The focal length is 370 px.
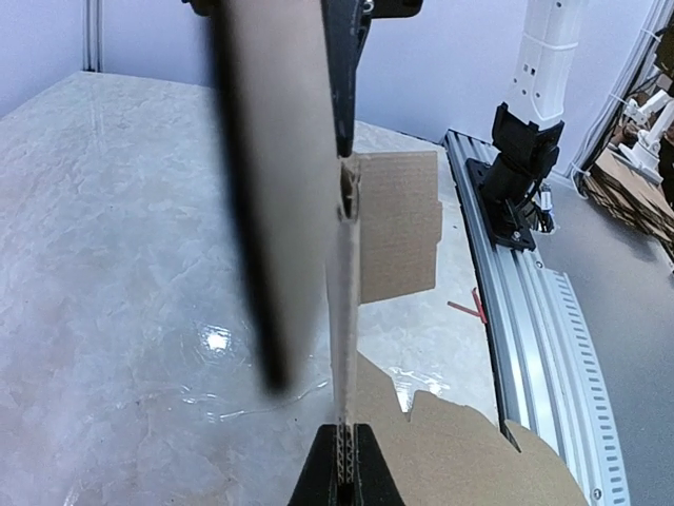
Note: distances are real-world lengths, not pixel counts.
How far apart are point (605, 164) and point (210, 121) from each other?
0.800 meters

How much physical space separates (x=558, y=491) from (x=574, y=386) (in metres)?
0.115

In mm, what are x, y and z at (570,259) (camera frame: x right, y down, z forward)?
(322, 8, 449)

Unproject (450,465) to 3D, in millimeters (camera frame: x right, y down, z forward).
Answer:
(77, 146, 221)

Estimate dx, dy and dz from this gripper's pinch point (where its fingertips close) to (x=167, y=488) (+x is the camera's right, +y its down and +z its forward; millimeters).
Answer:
(-103, 89, 81)

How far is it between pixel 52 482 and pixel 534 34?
1.816ft

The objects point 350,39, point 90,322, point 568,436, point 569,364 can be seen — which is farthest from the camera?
point 569,364

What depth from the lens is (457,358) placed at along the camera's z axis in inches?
11.71

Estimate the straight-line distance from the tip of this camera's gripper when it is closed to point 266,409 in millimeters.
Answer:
154

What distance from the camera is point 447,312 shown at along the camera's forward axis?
1.090ft

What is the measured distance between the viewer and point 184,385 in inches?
8.92

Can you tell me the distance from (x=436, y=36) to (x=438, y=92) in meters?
0.105

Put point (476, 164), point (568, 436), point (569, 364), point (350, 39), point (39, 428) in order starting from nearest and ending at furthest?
point (350, 39)
point (39, 428)
point (568, 436)
point (569, 364)
point (476, 164)

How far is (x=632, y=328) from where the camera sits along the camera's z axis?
380 mm

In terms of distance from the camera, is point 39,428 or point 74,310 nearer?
point 39,428

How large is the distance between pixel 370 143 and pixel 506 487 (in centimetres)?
46.5

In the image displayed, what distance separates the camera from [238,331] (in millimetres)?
268

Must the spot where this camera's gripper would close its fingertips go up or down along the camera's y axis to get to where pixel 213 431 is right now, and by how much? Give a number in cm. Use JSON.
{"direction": "down", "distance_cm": 6.2}

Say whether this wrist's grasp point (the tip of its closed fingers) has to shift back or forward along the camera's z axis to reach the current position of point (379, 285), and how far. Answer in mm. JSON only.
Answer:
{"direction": "forward", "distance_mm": 158}

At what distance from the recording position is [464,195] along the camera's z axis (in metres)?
0.494

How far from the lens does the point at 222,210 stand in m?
0.356

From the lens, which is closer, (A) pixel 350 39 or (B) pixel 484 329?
(A) pixel 350 39

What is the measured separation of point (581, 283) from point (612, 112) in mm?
391

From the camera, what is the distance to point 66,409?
0.185 m

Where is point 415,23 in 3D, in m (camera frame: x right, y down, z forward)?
(0.128, -0.381, 0.528)

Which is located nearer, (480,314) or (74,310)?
(74,310)

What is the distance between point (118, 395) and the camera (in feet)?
0.676
